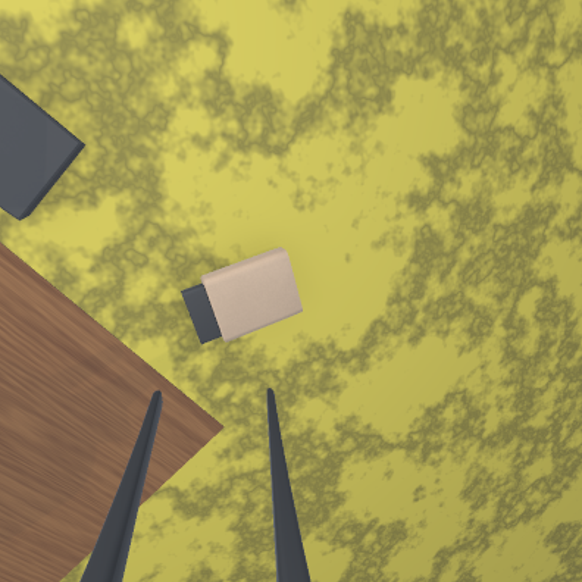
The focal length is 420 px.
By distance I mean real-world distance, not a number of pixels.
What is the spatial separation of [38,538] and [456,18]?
0.297m

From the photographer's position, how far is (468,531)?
296mm

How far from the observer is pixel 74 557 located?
7.64 inches

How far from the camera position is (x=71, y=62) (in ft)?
0.466

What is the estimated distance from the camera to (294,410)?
0.709 feet

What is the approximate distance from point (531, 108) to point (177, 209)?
0.176m

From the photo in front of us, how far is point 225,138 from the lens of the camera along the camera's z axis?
0.167m

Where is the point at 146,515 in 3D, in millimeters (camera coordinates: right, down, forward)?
(-73, 112, 202)

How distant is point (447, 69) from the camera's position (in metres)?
0.193

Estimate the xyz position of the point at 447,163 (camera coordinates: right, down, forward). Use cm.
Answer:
(7.3, -6.0, 20.7)

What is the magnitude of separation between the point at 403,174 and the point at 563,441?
232 millimetres

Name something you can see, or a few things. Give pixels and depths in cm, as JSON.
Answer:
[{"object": "block", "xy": [2, 143], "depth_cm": 12.7}, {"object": "plug", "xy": [243, 297], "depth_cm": 17.7}]

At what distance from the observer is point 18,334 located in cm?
15.8

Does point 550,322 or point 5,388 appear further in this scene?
point 550,322

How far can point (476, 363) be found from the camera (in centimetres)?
25.2

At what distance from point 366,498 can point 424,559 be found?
8.1cm
